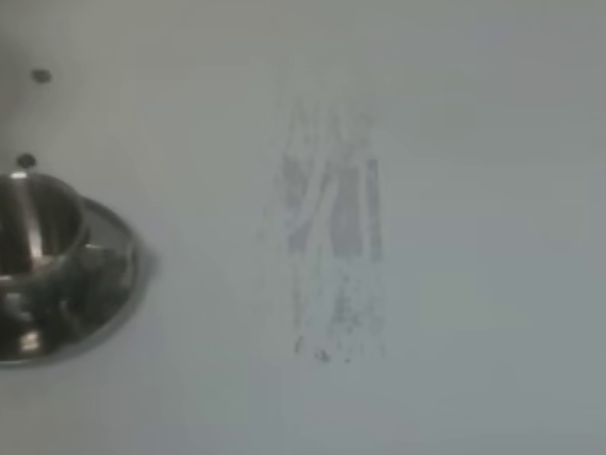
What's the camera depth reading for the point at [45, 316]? 43.1cm.
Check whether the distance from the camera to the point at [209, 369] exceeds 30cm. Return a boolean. True
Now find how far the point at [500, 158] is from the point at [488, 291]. 8.4cm.
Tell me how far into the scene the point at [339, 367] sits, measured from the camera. 43.0cm.
